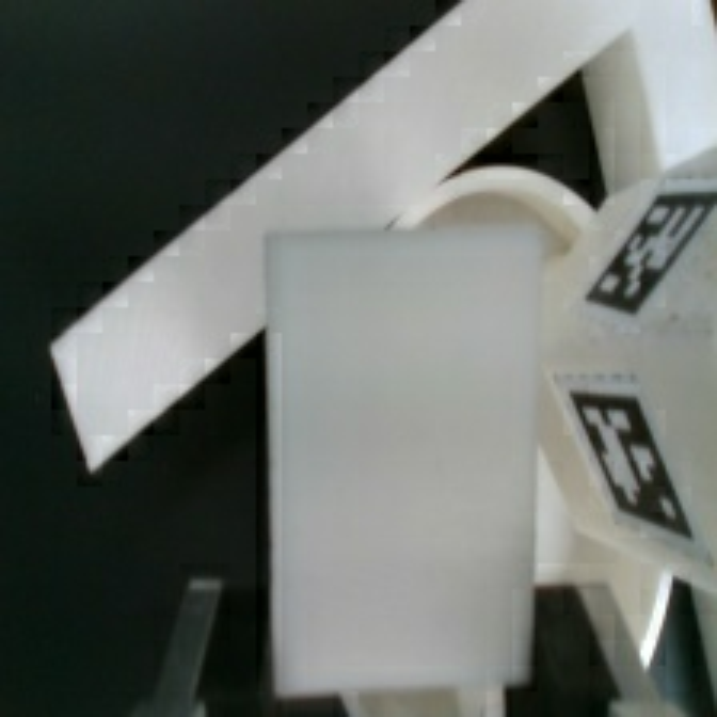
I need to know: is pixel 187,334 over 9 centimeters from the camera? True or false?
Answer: True.
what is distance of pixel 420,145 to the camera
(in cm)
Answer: Close to 12.5 centimeters.
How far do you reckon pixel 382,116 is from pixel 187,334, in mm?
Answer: Around 57 millimeters.
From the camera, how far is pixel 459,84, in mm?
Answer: That's 125 millimeters.
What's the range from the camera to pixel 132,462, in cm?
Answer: 16.0 centimeters or so.
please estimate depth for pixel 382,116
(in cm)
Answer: Estimated at 12.4 centimeters.
